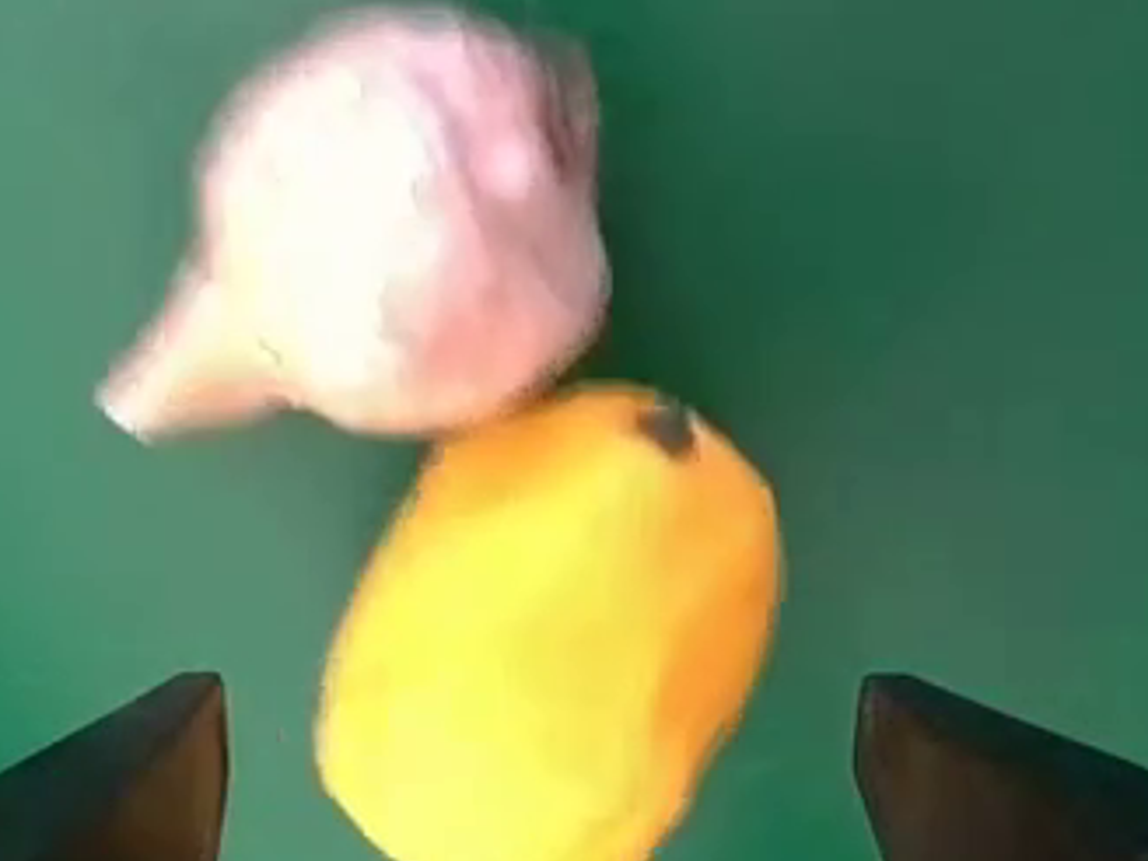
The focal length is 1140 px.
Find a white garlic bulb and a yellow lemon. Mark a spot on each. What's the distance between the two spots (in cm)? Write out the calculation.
White garlic bulb: at (376, 236), depth ≈ 10.6 cm
Yellow lemon: at (551, 645), depth ≈ 11.6 cm
Offset in the image plane ≈ 4.3 cm
Depth offset = 11.6 - 10.6 = 1.0 cm
Straight-line distance = √(offset in the image plane² + depth offset²) = √(4.3² + 1.0²) = 4.4 cm
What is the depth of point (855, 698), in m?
0.17
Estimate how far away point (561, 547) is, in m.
0.12
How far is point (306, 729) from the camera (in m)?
0.17
